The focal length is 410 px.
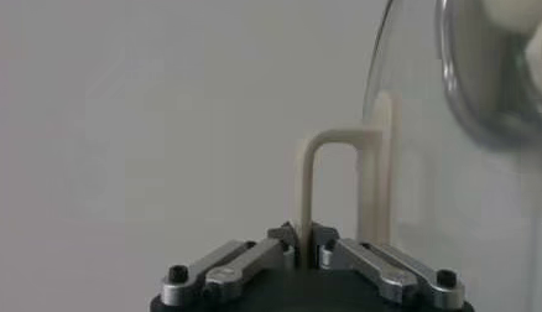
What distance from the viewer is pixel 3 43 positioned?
0.573 m

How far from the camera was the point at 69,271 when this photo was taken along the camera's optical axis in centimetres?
64.5

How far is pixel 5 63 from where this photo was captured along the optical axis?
0.579m

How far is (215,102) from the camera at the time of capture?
0.589 meters

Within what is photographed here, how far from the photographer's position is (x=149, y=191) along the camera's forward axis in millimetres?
616

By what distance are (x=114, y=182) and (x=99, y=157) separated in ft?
0.138

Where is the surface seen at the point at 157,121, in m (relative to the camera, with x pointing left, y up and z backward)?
(0.163, 0.050, -0.594)

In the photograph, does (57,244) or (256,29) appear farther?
(57,244)

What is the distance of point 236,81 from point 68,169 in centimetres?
28.1

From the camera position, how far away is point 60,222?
633 mm

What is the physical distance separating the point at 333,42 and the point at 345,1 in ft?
0.189

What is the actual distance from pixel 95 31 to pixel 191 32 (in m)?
0.133

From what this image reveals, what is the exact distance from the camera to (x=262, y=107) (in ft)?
1.929

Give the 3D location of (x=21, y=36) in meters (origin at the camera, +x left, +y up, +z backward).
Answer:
(0.349, 0.168, -0.569)

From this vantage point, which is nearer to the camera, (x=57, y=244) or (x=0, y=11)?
(x=0, y=11)

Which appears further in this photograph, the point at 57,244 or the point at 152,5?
the point at 57,244

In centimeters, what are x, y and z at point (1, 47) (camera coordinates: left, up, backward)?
(37.9, 15.3, -57.4)

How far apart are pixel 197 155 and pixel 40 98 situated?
240 mm

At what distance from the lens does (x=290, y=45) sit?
1.876ft

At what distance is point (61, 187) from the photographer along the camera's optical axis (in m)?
0.619

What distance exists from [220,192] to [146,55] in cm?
22.3
